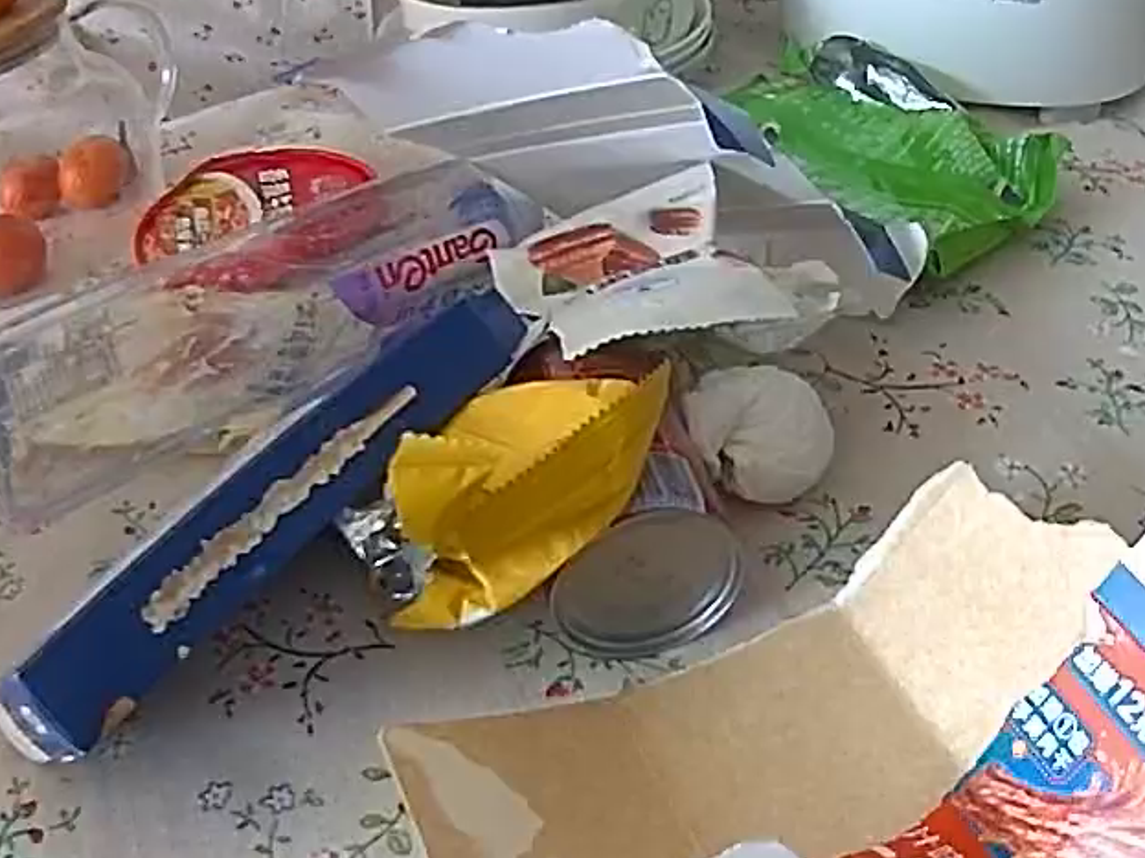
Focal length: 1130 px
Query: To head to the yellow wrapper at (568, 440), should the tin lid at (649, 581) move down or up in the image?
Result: Up
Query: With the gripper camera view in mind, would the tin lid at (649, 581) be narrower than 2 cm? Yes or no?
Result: No
